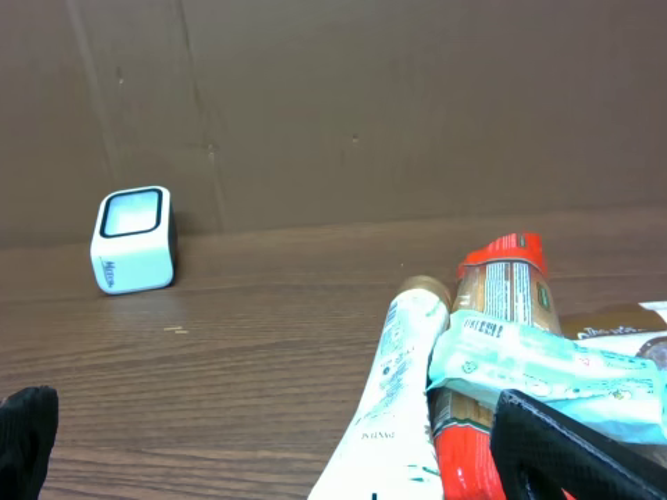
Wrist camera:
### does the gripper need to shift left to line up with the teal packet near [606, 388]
nope

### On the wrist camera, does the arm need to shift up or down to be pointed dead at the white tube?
down

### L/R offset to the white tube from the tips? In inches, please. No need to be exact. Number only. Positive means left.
-2

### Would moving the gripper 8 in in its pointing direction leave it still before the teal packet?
nope

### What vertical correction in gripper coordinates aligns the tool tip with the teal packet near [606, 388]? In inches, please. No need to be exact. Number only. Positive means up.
-4

